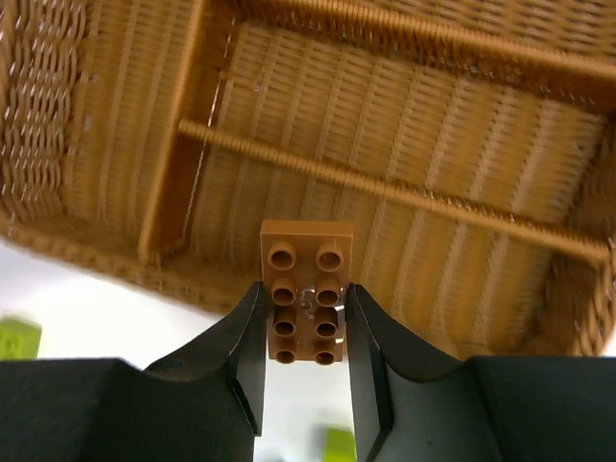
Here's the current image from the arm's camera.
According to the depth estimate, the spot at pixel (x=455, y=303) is 268 millimetres from the camera.
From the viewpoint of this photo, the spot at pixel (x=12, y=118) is 253 millimetres away.
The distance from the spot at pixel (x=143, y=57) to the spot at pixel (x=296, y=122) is 123 millimetres.
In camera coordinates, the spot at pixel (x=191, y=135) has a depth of 224 millimetres.
